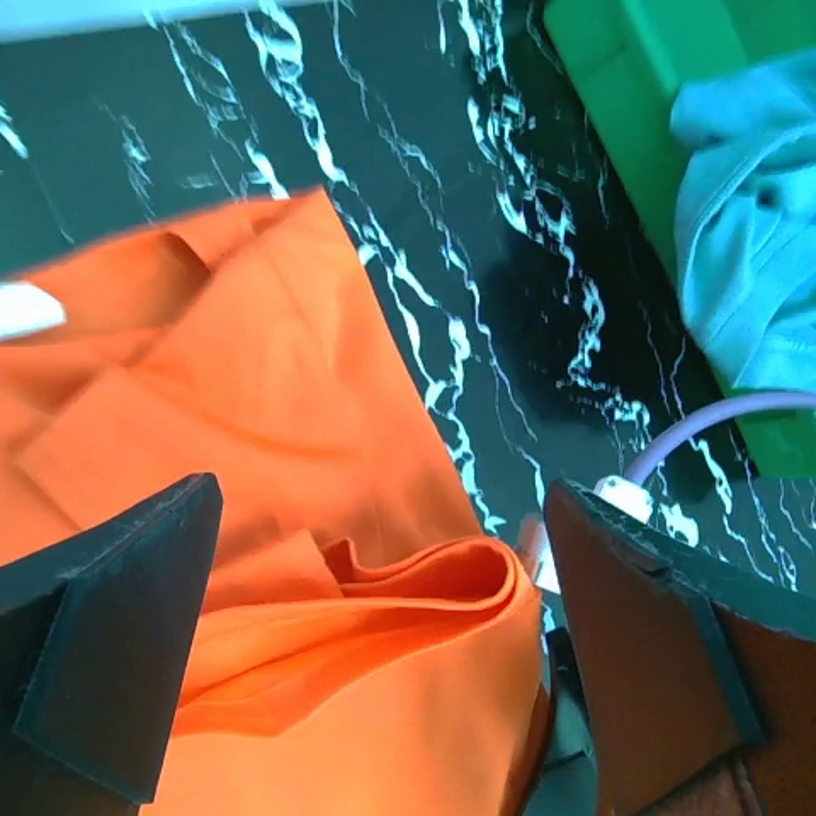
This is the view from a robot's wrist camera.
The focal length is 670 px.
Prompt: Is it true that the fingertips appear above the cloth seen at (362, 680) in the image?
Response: yes

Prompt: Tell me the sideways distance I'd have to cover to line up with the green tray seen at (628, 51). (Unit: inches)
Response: right 5.3 inches

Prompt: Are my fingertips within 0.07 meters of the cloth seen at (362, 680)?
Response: no

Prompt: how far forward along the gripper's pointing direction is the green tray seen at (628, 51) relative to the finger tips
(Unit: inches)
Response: 12.6 inches

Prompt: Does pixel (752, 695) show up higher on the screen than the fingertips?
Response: no

